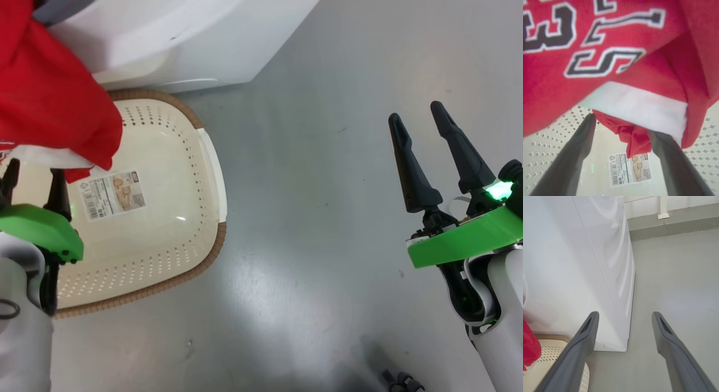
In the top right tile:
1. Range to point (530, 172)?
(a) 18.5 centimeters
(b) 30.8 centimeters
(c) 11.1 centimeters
a
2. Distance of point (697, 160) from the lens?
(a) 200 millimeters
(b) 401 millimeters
a
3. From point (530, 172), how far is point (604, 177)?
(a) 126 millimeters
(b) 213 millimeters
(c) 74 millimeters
a
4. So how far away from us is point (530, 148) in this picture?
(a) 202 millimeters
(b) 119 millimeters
a
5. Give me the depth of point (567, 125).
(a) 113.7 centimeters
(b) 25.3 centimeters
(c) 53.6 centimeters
b
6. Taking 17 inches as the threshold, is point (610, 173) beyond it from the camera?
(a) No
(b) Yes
a
